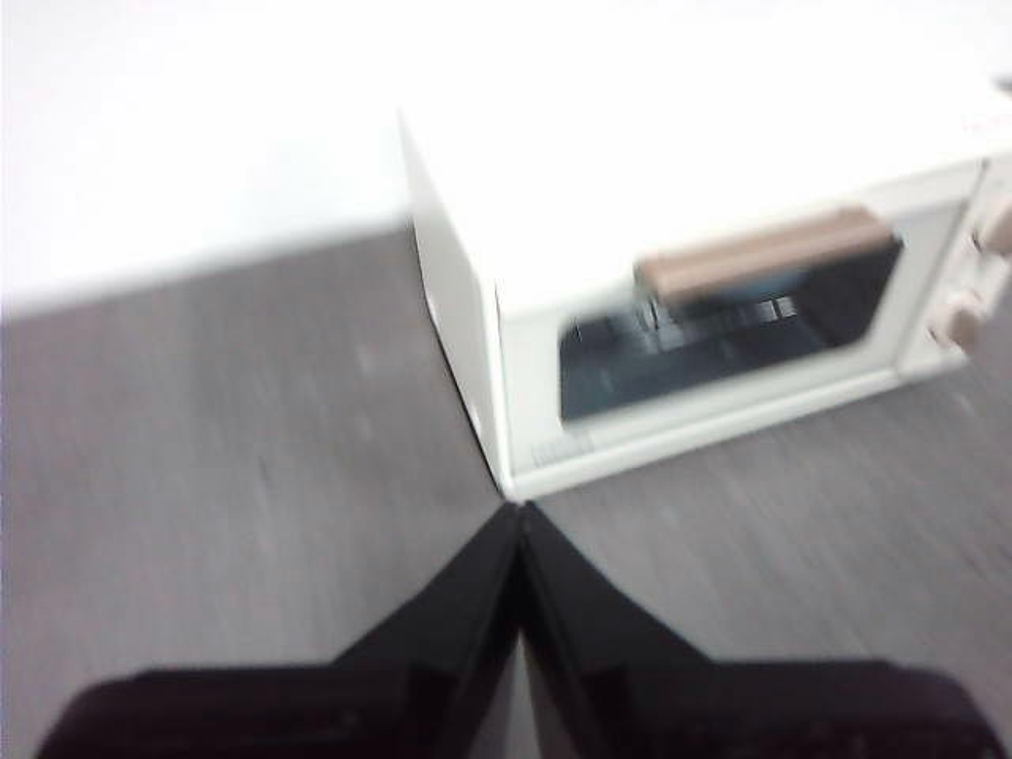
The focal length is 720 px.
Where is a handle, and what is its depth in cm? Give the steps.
Pixel: (693, 272)
Edge pixels: (759, 233), (769, 273)
Apparent size = √((769 - 759)² + (273 - 233)²) = 41 px
Physical size ≈ 2.2 cm
Depth = focal length × physical size / apparent size = 720 × 2.2 / 41 = 38.6 cm
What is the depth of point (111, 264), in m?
0.66
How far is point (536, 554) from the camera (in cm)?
10.7
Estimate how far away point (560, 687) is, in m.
0.08
